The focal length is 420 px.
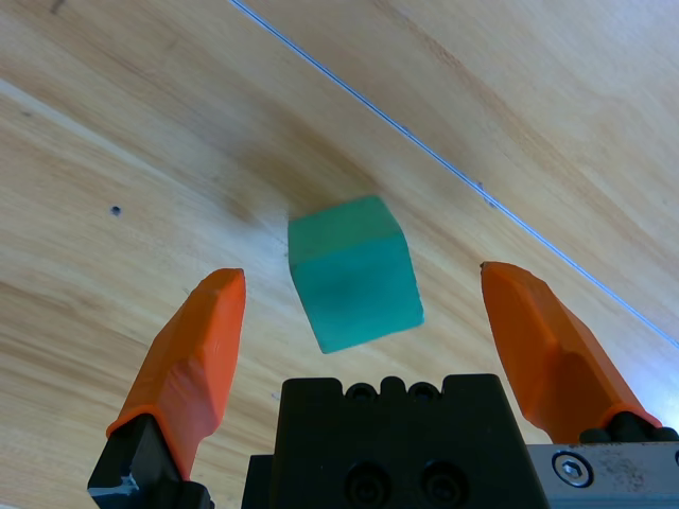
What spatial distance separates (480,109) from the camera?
0.533ft

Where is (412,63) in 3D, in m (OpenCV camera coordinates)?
(0.027, -0.072, 0.153)

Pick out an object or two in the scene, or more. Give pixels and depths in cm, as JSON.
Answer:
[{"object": "green cube", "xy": [353, 273], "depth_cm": 14.2}]

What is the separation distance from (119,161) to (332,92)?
8.4cm

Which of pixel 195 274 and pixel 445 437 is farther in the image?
pixel 195 274

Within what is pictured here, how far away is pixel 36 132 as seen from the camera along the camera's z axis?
14.9 centimetres

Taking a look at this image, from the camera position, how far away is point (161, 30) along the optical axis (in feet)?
0.46

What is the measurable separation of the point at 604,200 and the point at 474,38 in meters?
0.10

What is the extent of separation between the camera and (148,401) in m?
0.08

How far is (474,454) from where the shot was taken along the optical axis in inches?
2.59

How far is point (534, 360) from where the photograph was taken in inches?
4.12

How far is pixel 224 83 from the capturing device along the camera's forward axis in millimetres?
149

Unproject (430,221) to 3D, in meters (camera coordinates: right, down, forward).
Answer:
(0.040, -0.016, 0.182)

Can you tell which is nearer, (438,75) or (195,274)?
(438,75)

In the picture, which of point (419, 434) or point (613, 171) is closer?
point (419, 434)

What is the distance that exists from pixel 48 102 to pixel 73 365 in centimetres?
11.9

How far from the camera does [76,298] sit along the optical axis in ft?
0.59

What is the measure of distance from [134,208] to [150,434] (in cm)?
11.0
